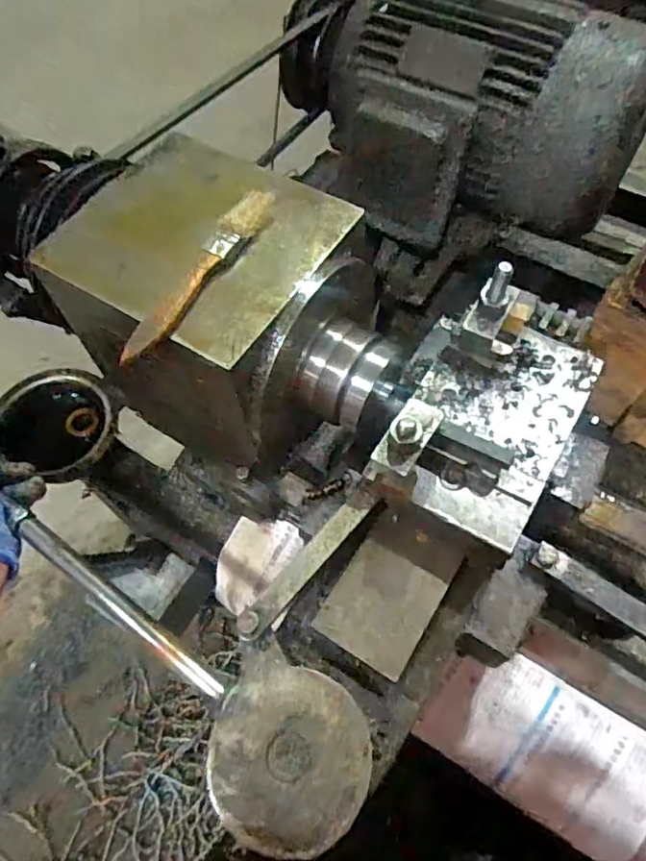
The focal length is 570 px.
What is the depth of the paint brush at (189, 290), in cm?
36.1
